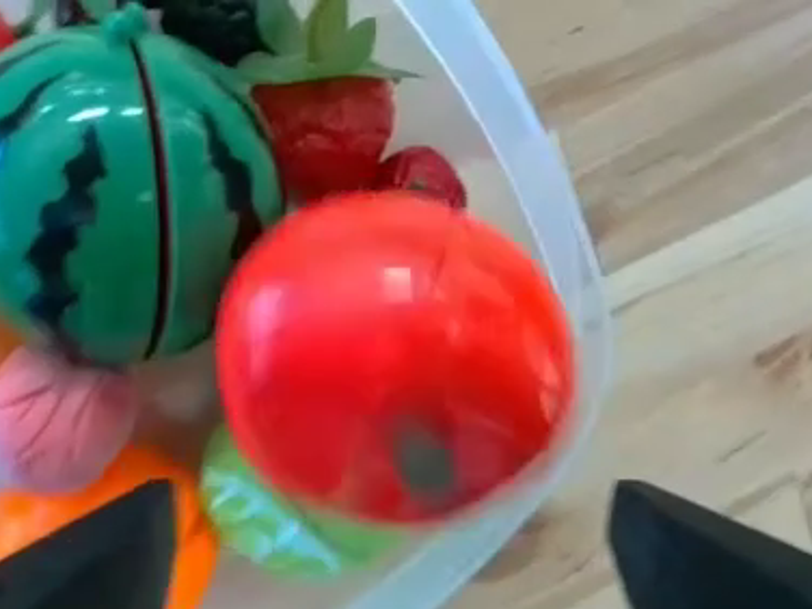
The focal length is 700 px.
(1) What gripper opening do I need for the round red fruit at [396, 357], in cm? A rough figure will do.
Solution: 5 cm
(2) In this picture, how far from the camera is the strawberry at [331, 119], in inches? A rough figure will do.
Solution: 5 in
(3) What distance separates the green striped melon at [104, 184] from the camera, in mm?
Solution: 105 mm
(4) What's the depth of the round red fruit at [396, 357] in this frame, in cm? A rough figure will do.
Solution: 9 cm
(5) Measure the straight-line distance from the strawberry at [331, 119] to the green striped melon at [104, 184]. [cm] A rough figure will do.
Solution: 5 cm
